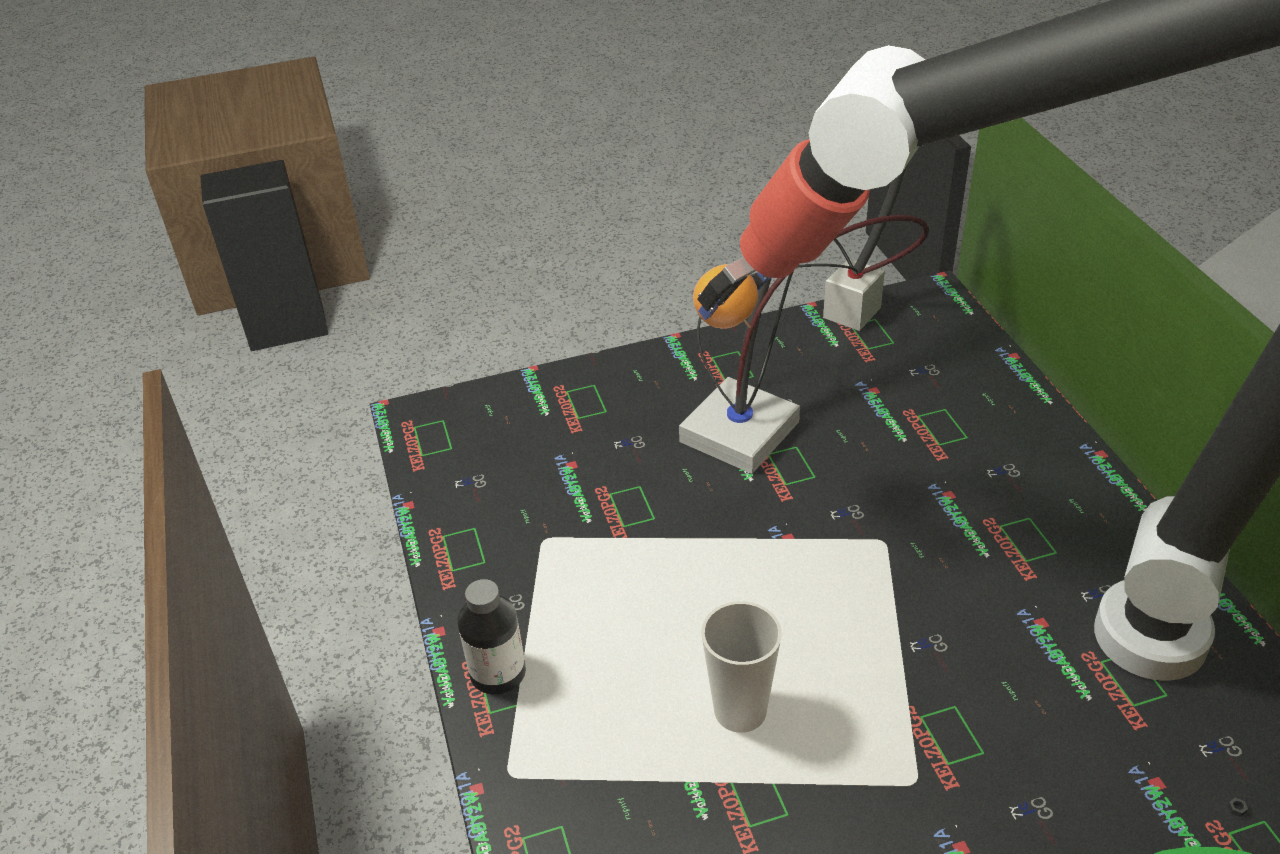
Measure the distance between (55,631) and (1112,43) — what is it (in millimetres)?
1871

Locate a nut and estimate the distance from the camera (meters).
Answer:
(1240, 805), 1.044 meters

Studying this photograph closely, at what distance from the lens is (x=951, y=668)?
3.826 ft

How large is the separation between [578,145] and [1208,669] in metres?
2.341

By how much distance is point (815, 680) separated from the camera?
116.3 centimetres

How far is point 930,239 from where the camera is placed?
249.9 cm

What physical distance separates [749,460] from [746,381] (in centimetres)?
9.1

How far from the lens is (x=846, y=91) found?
2.946ft

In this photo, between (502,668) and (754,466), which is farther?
(754,466)

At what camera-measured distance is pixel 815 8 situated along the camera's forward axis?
373.6 centimetres

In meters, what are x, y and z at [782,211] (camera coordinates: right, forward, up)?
(0.117, 1.005, 0.177)

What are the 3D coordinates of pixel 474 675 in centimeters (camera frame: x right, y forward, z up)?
(-15.6, 115.8, -23.5)

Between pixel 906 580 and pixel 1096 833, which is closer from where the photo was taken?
pixel 1096 833

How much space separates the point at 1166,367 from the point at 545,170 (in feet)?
6.746

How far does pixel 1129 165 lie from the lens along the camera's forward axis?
9.757ft

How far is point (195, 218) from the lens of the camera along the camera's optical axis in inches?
99.98

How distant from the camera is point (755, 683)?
41.92 inches

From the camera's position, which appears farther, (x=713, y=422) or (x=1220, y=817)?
(x=713, y=422)
